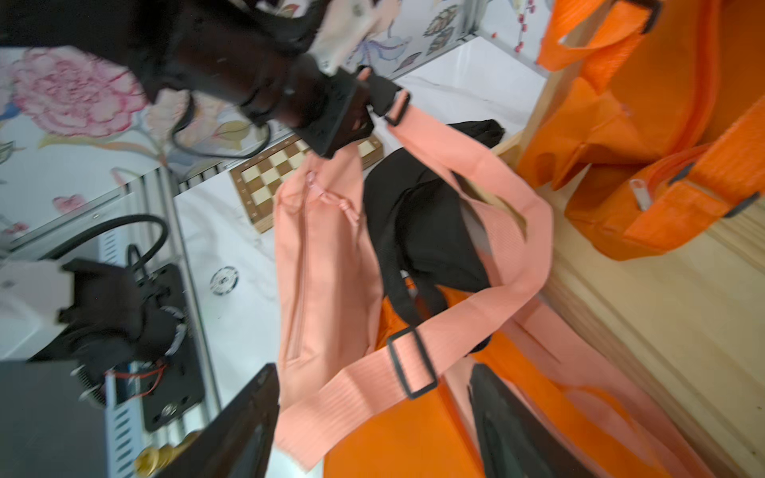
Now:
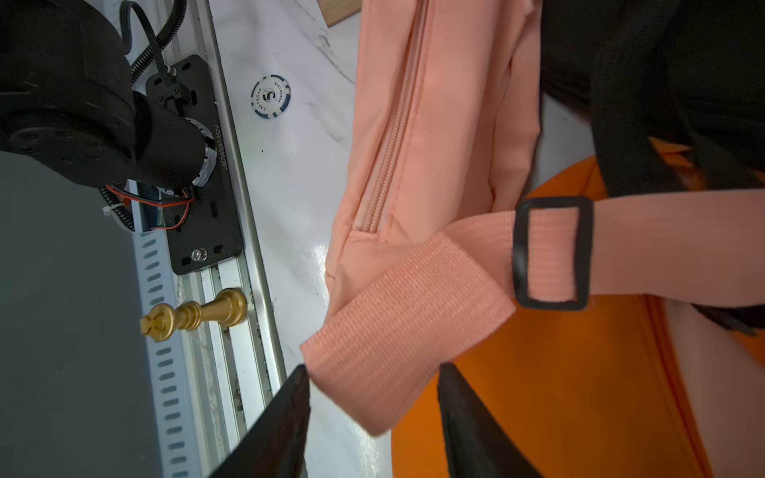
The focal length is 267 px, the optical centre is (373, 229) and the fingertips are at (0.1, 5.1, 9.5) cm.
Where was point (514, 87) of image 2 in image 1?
[361, 255]
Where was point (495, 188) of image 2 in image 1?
[368, 308]
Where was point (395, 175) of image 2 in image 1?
[303, 325]
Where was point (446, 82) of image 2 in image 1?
[321, 273]
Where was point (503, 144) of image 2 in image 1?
[368, 283]
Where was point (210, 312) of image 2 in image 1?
[180, 450]
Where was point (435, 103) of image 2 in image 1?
[317, 284]
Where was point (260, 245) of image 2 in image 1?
[218, 388]
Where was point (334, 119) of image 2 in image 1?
[267, 287]
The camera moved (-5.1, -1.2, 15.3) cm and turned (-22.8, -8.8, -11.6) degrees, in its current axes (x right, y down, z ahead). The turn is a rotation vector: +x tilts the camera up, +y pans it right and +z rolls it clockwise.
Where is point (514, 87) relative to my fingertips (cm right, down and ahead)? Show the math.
Same point in image 1: (361, 255)
Lens distortion: small
Without the rotation = (361, 255) rotated by (22.8, 8.8, 11.6) degrees = (409, 148)
Disparity in x = 409 − 514 = -105 px
Pixels from centre = 409 − 373 = 36 px
Depth = (focal length × move right − pixels from centre × move ahead) / disparity = (267 × (-5.1) − 36 × 15.3) / (-105) = (-1361.7 − 550.8) / (-105) = -1912.5 / (-105) = 18.2 cm
Right of the camera ≈ 9.7 cm
Down from the camera ≈ -9.0 cm
From the fingertips = (right, down, depth) − fingertips = (9.7, -9.0, 18.2) − (0.1, 5.1, 9.5) = (9.6, -14.1, 8.7) cm
Is that point where the fingertips would close? no
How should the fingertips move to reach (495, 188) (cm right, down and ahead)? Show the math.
Same point in image 1: (368, 308)
Lens distortion: small
Without the rotation = (368, 308) rotated by (22.8, 8.8, 11.6) degrees = (404, 202)
Disparity in x = 404 − 495 = -91 px
Pixels from centre = 404 − 373 = 31 px
Depth = (focal length × move right − pixels from centre × move ahead) / disparity = (267 × (-5.1) − 31 × 15.3) / (-91) = (-1361.7 − 474.3) / (-91) = -1836 / (-91) = 20.2 cm
Right of the camera ≈ 9.1 cm
Down from the camera ≈ -2.9 cm
From the fingertips = (right, down, depth) − fingertips = (9.1, -2.9, 20.2) − (0.1, 5.1, 9.5) = (9.0, -8.0, 10.7) cm
Is that point where the fingertips would close? no
